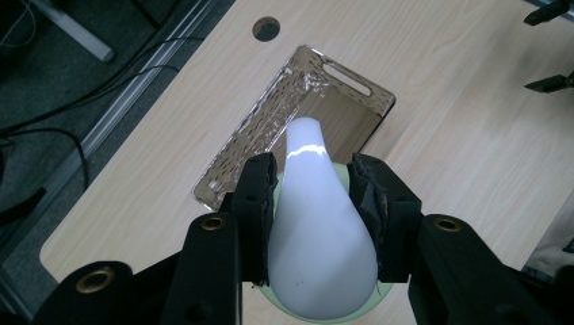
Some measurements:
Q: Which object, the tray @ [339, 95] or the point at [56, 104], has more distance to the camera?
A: The point at [56, 104].
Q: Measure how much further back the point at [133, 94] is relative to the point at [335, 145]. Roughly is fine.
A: 3 ft.
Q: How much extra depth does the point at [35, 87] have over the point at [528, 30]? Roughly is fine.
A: 3 ft.
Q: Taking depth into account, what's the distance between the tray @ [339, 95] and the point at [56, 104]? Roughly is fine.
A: 5 ft.
